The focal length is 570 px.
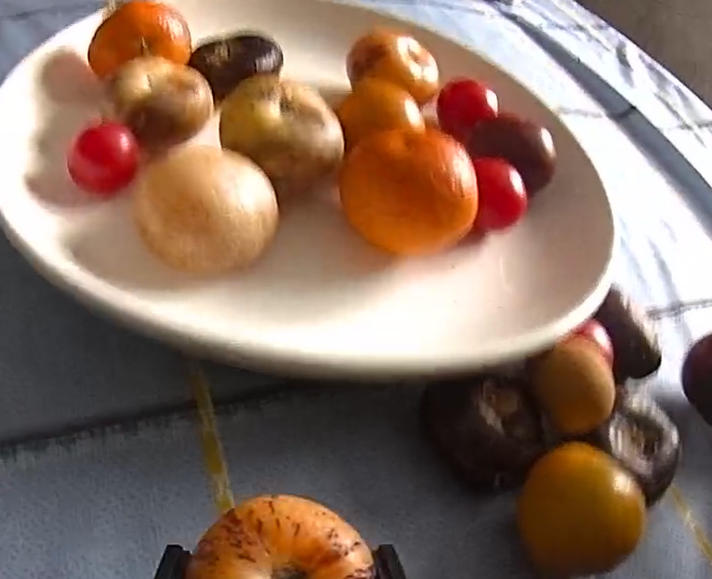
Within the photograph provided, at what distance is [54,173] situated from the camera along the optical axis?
19.6cm

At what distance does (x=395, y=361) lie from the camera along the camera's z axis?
0.143m

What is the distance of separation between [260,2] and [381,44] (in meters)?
0.092

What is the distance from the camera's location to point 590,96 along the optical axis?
40.8 cm

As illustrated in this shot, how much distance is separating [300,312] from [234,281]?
24mm

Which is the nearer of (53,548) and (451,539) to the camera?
(53,548)

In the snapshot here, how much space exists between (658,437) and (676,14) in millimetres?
1708

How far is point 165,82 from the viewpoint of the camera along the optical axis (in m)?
0.205

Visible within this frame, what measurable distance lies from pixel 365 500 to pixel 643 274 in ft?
0.650

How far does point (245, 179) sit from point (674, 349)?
0.201 meters

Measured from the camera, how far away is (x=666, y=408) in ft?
0.691

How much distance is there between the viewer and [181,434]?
155mm

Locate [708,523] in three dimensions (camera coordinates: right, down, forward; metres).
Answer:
(0.139, 0.079, 0.176)

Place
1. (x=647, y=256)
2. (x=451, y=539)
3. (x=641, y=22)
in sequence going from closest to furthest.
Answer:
(x=451, y=539)
(x=647, y=256)
(x=641, y=22)

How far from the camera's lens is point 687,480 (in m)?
0.188

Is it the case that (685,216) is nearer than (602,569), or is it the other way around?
(602,569)

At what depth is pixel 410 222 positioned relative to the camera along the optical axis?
0.188m

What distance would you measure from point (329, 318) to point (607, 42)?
51.2cm

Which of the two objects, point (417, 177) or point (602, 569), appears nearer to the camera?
point (602, 569)

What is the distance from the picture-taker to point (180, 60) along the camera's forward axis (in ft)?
0.767

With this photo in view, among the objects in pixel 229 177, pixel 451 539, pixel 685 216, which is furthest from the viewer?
pixel 685 216

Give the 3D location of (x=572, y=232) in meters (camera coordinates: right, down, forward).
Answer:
(0.091, -0.027, 0.230)

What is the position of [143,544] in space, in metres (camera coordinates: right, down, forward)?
(-0.055, 0.066, 0.131)
